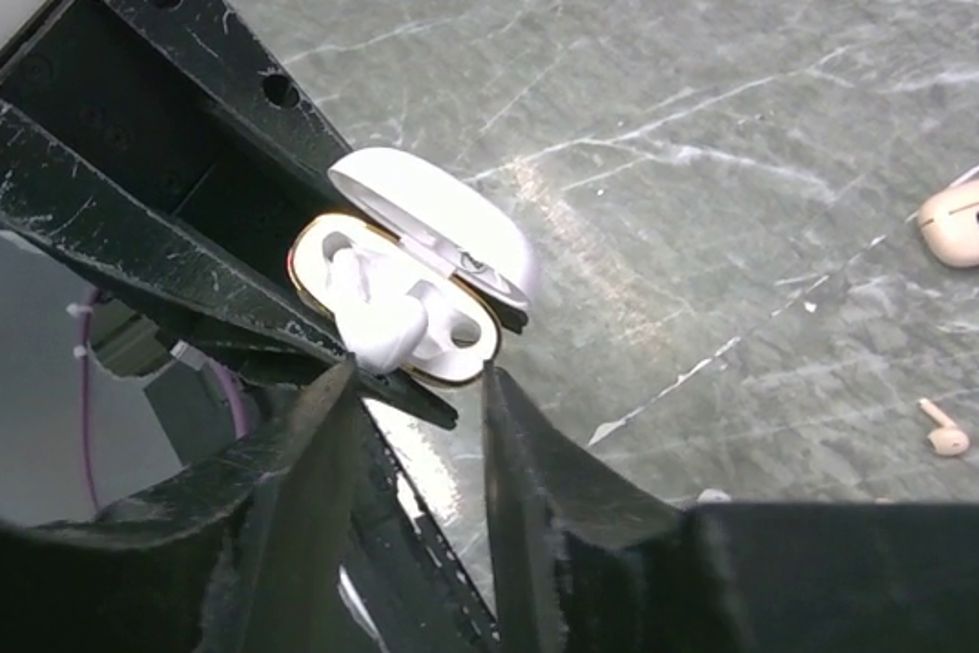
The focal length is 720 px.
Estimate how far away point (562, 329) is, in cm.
44.8
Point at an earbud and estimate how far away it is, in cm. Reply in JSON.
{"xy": [381, 329], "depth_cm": 15.0}
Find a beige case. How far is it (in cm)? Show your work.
Position in the image: (965, 223)
Endpoints: (965, 183), (965, 267)
Size in the image = 267 − 183 = 84 px
True size ≈ 4.7 cm
Distance = focal length × true size / size in the image = 720 × 4.7 / 84 = 40.3 cm
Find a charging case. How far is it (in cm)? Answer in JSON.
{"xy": [434, 241], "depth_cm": 16.0}
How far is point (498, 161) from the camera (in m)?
0.488
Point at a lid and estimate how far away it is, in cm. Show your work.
Position in the image: (411, 196)
Endpoints: (349, 154), (535, 279)
Size in the image = √((535 − 349)² + (279 − 154)²) = 224 px
True size ≈ 4.9 cm
Distance = focal length × true size / size in the image = 720 × 4.9 / 224 = 15.8 cm
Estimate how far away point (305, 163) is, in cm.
17.2
